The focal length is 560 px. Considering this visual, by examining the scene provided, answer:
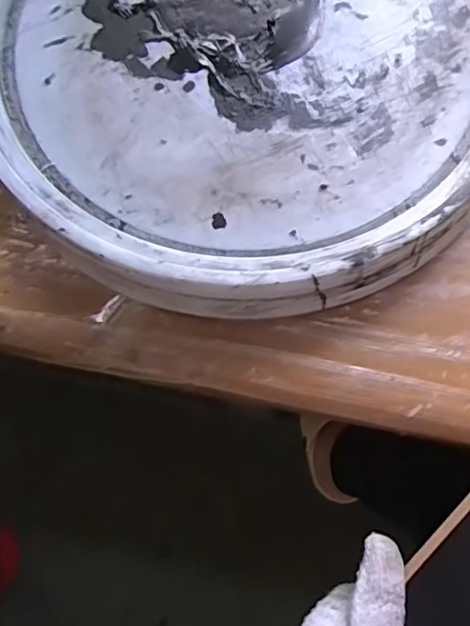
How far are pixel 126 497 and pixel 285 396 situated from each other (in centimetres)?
94.4

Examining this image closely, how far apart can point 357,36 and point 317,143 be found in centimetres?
6.9

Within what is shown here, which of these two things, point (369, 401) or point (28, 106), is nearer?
point (369, 401)

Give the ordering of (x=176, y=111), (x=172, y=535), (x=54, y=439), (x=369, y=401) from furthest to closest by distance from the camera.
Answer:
(x=172, y=535), (x=54, y=439), (x=176, y=111), (x=369, y=401)

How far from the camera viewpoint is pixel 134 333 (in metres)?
0.278

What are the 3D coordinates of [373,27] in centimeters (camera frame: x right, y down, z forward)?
(7.5, -15.5, 29.0)

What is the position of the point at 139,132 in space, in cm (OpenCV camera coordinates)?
(-4.7, -9.2, 28.8)

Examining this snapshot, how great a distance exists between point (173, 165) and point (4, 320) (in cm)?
11.3

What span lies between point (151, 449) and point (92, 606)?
28.8cm

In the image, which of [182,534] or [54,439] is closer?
[54,439]

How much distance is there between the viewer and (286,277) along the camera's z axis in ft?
0.796

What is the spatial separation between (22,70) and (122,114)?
6.2 cm

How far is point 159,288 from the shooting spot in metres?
0.262

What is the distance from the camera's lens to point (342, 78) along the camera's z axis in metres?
0.283

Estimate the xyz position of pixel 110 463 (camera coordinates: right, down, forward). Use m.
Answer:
(-0.234, 0.289, 1.124)

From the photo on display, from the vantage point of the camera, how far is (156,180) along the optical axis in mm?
280

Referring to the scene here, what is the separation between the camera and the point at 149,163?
283mm

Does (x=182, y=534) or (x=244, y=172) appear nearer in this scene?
(x=244, y=172)

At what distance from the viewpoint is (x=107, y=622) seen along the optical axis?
107.7cm

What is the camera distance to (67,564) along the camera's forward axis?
1.042 metres

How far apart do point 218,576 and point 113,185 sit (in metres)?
1.087

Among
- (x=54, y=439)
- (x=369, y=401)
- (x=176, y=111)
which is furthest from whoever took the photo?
(x=54, y=439)

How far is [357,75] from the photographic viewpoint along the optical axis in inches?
11.12
